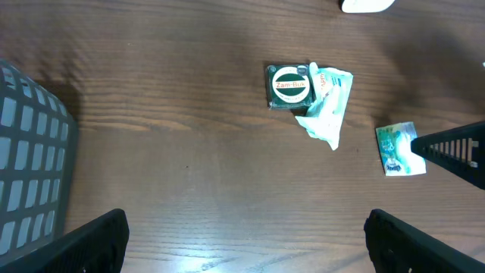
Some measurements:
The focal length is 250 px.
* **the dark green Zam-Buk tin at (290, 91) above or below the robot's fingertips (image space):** above
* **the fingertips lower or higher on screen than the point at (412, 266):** higher
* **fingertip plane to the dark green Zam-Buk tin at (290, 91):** 28.3 cm
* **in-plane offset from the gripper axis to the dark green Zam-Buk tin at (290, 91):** right: 6.7 cm; down: 2.7 cm
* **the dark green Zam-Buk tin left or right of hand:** right
